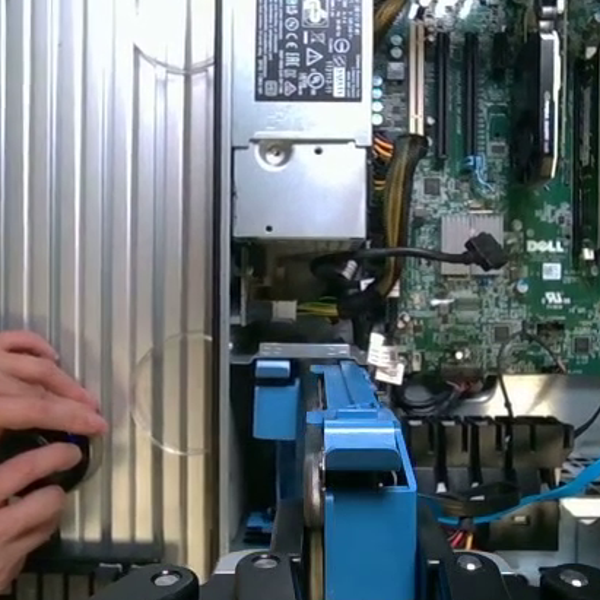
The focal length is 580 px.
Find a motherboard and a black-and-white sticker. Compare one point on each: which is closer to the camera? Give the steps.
Motherboard: pixel (593, 89), depth ≈ 40.7 cm
Black-and-white sticker: pixel (307, 62), depth ≈ 26.9 cm
Comparison: 26.9 < 40.7
Closer: black-and-white sticker
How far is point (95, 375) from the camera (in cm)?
44.9
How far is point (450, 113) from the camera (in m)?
0.415
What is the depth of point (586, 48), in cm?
40.0
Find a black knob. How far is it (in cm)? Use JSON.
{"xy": [12, 444], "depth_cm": 39.5}
